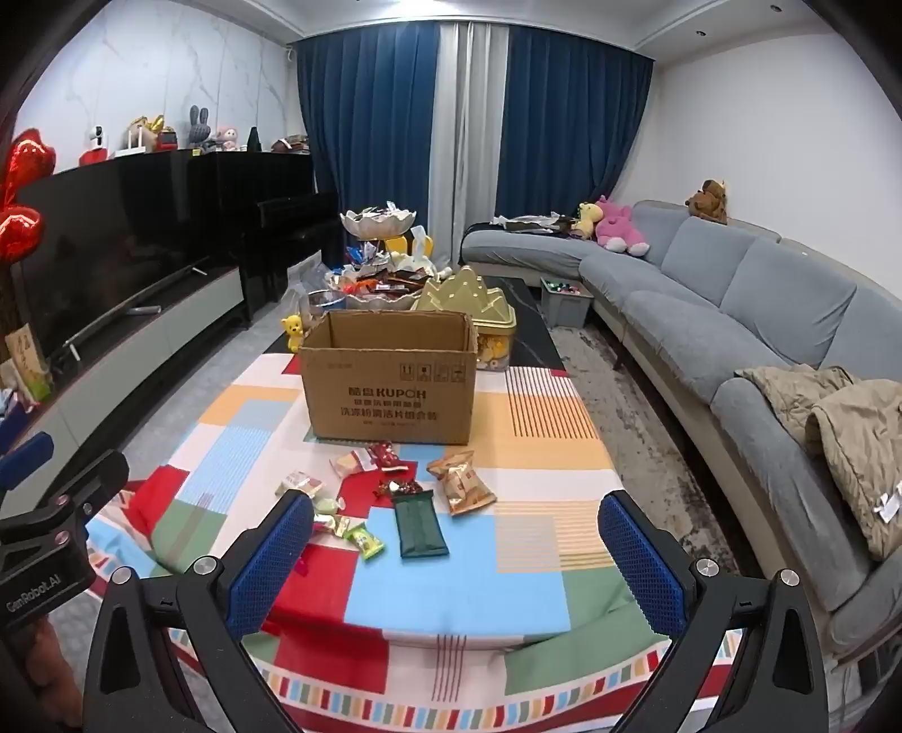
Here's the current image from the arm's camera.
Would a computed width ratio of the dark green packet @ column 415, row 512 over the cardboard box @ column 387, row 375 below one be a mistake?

no

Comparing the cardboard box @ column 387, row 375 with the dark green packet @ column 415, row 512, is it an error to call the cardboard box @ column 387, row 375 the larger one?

no

